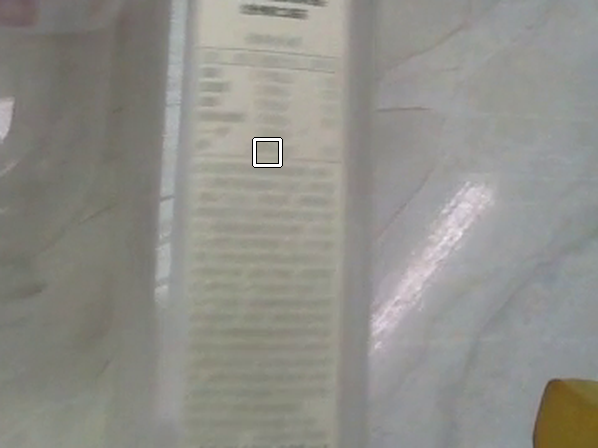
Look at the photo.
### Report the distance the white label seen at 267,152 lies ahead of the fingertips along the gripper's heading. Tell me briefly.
2.2 inches from the fingertips.

